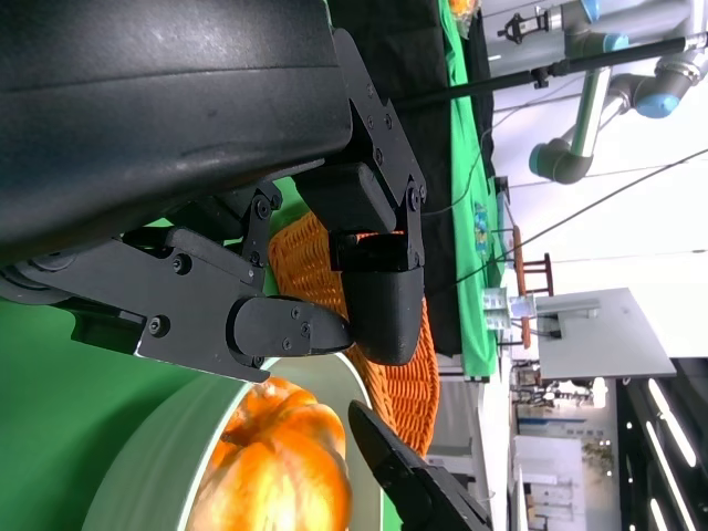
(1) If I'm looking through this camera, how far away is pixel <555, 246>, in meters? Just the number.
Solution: 2.007
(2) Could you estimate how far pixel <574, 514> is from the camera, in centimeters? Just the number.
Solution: 458.3
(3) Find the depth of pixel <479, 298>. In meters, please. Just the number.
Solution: 1.027
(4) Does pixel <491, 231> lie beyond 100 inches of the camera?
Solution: No
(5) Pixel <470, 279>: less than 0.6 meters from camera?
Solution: No
